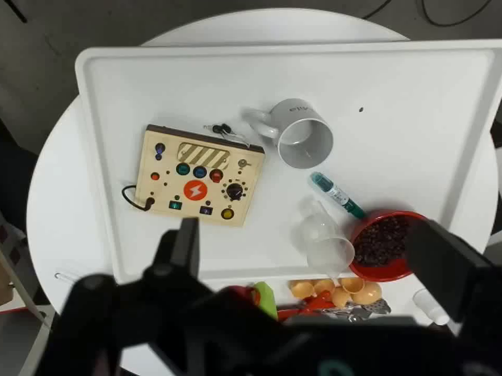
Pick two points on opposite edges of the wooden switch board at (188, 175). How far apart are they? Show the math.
True size ≈ 19.7 cm
Edges: (139, 166), (255, 189)
Apparent size = √((255 − 139)² + (189 − 166)²) = 118 px
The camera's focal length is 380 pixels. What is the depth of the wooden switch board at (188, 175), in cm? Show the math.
Distance = focal length × true size ÷ apparent size = 380 × 19.7 ÷ 118 = 63.4 cm
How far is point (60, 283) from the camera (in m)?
0.762
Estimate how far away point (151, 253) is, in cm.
73.6
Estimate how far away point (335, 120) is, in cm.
62.7
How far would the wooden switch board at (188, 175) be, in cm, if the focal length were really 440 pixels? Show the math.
Distance = focal length × true size ÷ apparent size = 440 × 19.7 ÷ 118 = 73.5 cm
